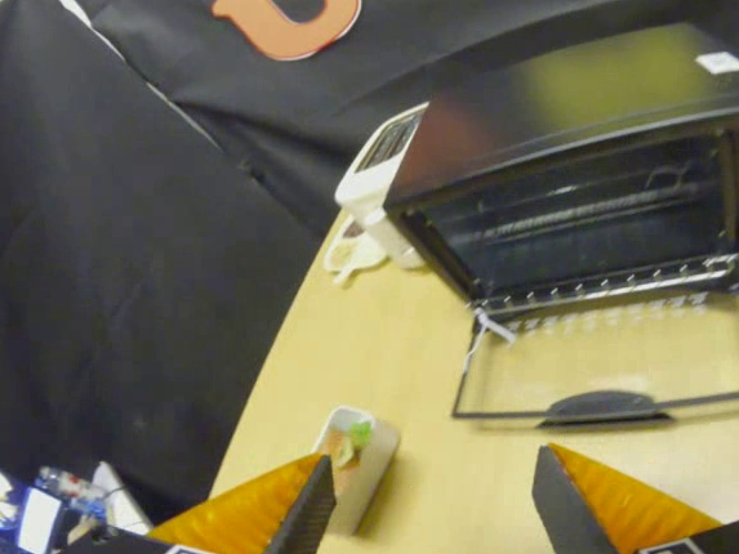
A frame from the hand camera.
(1) Say how far the white appliance @ (377, 179) is from pixel (369, 196).
Solution: 0.9 inches
(2) what is distance of the white appliance @ (377, 179) to the camera
Solution: 17.9 inches
(3) Pixel (645, 528) from pixel (550, 88), distance?
Solution: 14.4 inches
(4) Is it more than 40 inches from the camera to pixel (308, 36)? True or false?
Solution: false
(5) Estimate, in the real 3D scene, the distance from pixel (452, 506) to pixel (328, 379).
Solution: 11.2 inches
(6) Looking at this photo, what's the depth of pixel (369, 196)?
Solution: 17.9 inches
(7) Pixel (449, 183) and pixel (645, 528): which one is nearer to the camera?
Solution: pixel (645, 528)
(8) Can you see whether pixel (328, 379) or pixel (452, 506) is farther from the camera?
Solution: pixel (328, 379)
